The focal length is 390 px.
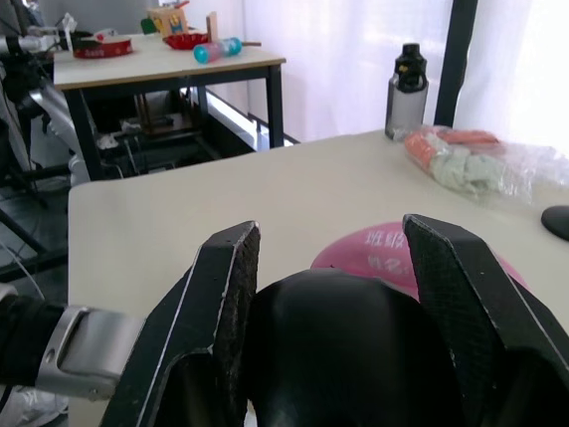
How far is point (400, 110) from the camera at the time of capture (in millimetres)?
819

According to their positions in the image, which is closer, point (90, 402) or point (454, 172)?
point (90, 402)

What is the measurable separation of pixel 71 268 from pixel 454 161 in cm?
59.9

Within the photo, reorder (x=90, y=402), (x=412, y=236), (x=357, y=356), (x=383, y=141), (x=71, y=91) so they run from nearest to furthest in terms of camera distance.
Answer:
1. (x=357, y=356)
2. (x=412, y=236)
3. (x=90, y=402)
4. (x=383, y=141)
5. (x=71, y=91)

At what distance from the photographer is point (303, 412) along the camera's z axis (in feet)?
0.201

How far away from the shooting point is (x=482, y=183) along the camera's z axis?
24.39 inches

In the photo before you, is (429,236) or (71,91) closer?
(429,236)

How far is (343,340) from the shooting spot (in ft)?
0.219

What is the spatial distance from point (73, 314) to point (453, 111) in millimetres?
921

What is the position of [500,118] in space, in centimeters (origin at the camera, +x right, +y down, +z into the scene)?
(48.2, -21.0, 85.3)

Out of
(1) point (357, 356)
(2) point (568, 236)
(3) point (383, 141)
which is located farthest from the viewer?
(3) point (383, 141)

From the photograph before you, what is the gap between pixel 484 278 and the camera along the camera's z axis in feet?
0.210

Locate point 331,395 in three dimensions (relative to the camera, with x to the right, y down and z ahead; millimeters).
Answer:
(7, 28, 61)

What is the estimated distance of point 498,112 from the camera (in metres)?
0.854

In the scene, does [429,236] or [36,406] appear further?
[36,406]

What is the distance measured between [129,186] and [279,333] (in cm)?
71.2

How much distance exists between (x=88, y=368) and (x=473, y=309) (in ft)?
0.917

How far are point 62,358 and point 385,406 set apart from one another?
0.912 ft

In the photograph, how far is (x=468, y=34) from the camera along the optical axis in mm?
855

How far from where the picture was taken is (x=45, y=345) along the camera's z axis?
27.2cm

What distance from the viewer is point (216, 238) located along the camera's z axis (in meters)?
0.082

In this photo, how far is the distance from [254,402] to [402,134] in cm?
84.0

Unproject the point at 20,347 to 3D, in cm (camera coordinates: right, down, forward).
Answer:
(-17.9, 9.1, 26.8)
